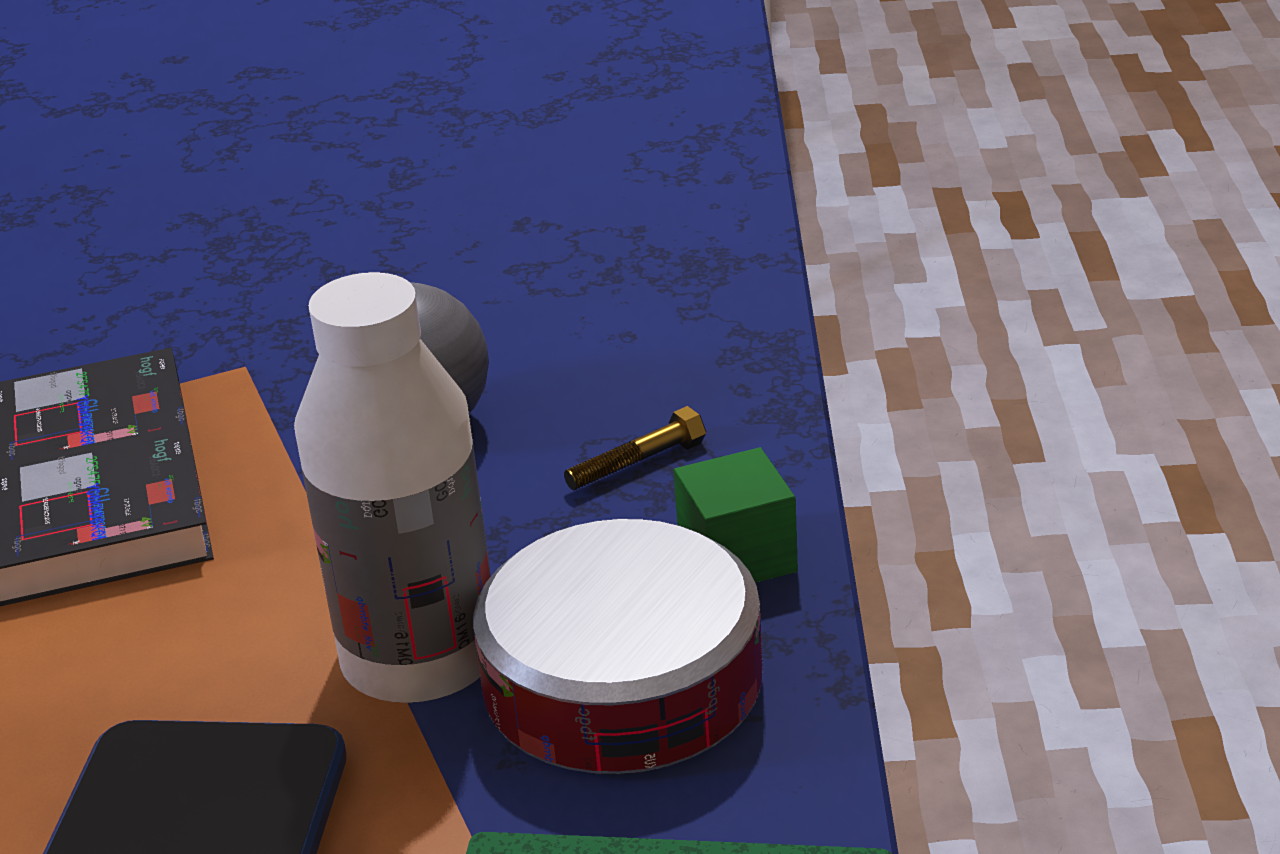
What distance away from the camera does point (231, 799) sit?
1.934 feet

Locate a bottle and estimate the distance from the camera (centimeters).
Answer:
(391,494), 58.9 centimeters

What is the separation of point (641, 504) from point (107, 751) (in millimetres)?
199

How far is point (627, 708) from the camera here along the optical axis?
580 mm

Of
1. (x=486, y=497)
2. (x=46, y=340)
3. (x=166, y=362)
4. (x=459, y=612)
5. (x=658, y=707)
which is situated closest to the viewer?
(x=658, y=707)

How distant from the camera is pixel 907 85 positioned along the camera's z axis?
2.833 metres

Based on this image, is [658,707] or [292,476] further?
[292,476]

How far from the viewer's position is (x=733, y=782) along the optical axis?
1.948 feet

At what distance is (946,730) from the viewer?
1.761 metres

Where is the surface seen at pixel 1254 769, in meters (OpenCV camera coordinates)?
(0.504, 0.281, 1.698)

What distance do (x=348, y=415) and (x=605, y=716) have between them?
0.111 metres

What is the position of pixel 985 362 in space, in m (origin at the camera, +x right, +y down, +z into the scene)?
(0.373, -0.070, 2.238)

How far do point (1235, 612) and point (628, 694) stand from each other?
4.582ft

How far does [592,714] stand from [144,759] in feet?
0.442

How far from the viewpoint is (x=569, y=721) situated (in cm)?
58.6

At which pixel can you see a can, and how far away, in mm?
[619, 646], 593 mm

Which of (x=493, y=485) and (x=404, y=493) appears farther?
(x=493, y=485)

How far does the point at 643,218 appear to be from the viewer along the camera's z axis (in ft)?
2.893

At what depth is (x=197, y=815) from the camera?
585 millimetres
